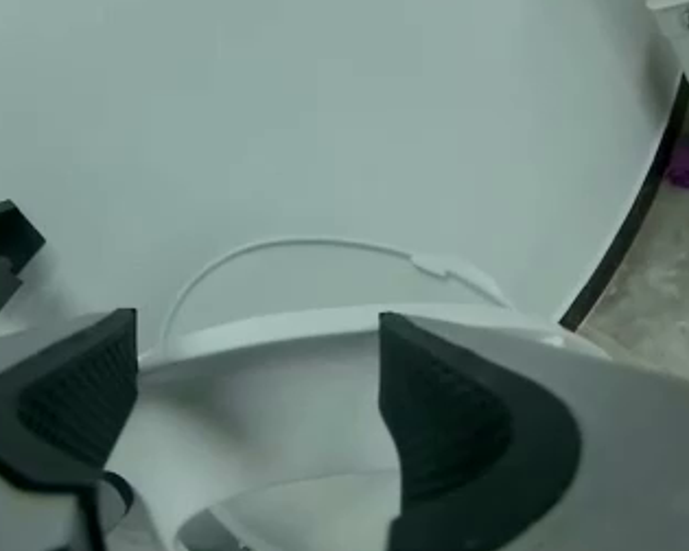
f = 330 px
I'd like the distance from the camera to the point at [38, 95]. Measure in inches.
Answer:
About 12.6 in.
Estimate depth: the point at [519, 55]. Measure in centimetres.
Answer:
Somewhere near 55.1 cm.
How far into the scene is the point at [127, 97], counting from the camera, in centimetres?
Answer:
Depth: 37.2 cm.
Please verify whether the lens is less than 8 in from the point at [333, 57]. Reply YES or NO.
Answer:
NO.
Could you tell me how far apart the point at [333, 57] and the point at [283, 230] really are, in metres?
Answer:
I get 0.293 m.
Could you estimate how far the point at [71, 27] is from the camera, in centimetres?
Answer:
It's 29.2 cm away.
